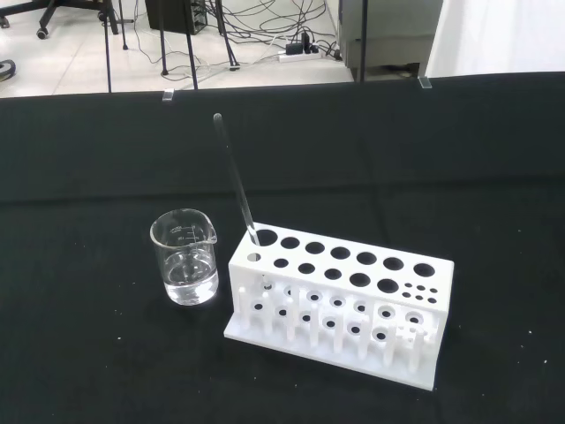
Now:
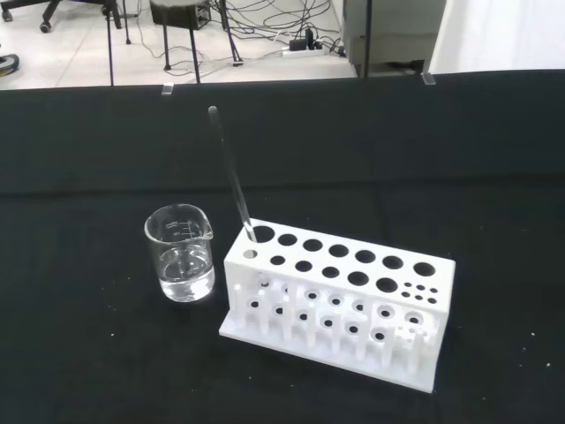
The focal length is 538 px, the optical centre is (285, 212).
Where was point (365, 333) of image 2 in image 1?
[366, 333]
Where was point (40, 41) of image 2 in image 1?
[37, 48]
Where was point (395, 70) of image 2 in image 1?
[392, 73]
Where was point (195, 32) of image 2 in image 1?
[192, 37]
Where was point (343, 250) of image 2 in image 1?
[345, 252]
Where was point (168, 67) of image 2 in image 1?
[165, 72]
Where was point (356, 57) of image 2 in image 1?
[352, 61]
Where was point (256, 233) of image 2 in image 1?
[259, 237]
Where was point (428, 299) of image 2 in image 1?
[428, 299]
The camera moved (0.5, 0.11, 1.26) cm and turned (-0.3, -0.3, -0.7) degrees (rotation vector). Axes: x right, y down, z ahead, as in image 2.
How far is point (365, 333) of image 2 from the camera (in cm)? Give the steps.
Match in image 1: (366, 333)
Lens distortion: small
Without the rotation = (366, 333) rotated by (0.3, 0.3, 0.7) degrees = (367, 331)
Shift in x = 367 − 365 = 2 px, too small to triangulate
Estimated depth ≈ 54.2 cm
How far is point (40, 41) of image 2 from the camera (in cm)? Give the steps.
Match in image 1: (37, 48)
Lens distortion: small
Without the rotation = (37, 48) rotated by (0.3, 0.3, 0.7) degrees = (42, 42)
Shift in x = 42 − 40 = 2 px, too small to triangulate
Estimated depth ≈ 299.2 cm
